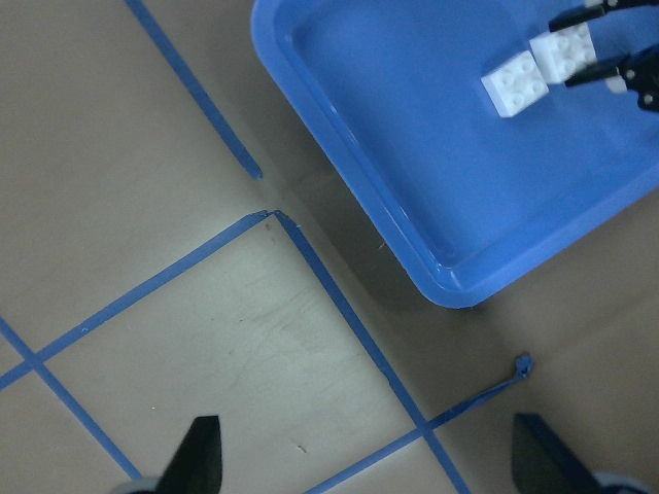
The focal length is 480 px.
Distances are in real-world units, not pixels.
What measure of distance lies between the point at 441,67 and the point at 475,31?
0.115ft

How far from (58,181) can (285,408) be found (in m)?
0.263

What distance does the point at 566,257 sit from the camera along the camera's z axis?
1.304 ft

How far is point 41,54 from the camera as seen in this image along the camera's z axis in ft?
1.127

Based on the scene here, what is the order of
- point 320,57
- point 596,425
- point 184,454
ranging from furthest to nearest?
1. point 596,425
2. point 320,57
3. point 184,454

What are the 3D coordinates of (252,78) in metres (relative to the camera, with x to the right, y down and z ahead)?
(-0.060, -0.124, 0.354)

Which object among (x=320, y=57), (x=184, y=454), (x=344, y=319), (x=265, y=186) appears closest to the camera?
(x=184, y=454)

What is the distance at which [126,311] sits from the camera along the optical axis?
0.393 meters

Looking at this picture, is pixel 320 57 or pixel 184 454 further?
pixel 320 57

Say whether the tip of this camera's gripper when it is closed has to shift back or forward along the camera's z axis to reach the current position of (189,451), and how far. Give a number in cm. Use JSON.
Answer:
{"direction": "back", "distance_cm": 3.8}

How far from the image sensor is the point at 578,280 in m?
0.402

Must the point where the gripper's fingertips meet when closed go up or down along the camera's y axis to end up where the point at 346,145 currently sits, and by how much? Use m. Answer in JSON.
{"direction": "up", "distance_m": 0.130}

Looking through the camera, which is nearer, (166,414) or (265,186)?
(265,186)

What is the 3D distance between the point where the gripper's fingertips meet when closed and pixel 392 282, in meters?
0.241

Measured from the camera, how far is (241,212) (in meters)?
0.378

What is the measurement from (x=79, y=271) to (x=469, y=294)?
31.1cm

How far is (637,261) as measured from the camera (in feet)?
1.315

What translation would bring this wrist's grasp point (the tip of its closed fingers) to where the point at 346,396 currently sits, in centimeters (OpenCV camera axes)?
(-0.1, 7.5, 26.0)

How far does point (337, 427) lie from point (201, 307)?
16.3cm

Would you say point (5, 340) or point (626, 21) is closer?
point (626, 21)

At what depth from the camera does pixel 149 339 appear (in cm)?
40.0

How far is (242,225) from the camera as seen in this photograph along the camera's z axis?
1.247ft

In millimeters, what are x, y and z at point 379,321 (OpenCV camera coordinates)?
(39, 64, 405)

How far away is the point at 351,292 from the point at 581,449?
0.267 m

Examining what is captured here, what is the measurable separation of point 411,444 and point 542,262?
20.2cm

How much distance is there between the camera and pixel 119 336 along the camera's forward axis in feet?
1.307

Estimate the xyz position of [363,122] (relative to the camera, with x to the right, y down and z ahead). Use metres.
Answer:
(0.023, -0.094, 0.363)
